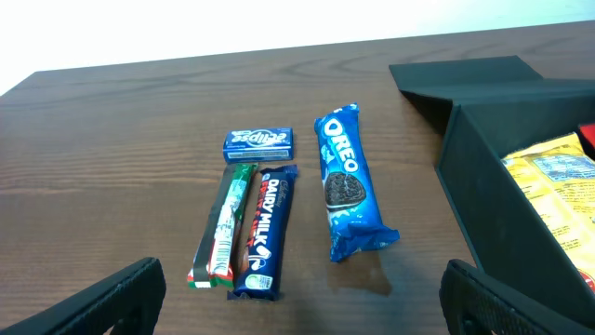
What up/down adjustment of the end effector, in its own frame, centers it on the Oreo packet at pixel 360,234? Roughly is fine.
For the arm to point straight at the Oreo packet at pixel 360,234, its up/down shift in the tool frame is 7 cm down.

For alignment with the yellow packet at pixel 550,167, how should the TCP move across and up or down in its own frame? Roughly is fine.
Aligning the claw with the yellow packet at pixel 550,167 in the gripper frame takes 21 cm right and 4 cm down.

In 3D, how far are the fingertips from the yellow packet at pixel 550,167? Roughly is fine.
About 26 cm from the yellow packet at pixel 550,167.

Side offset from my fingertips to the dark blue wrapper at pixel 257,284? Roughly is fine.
3 cm left, roughly.

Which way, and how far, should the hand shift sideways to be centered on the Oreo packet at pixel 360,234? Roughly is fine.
5 cm right.

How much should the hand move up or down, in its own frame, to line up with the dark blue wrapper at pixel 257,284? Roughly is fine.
A correction of 10 cm down.

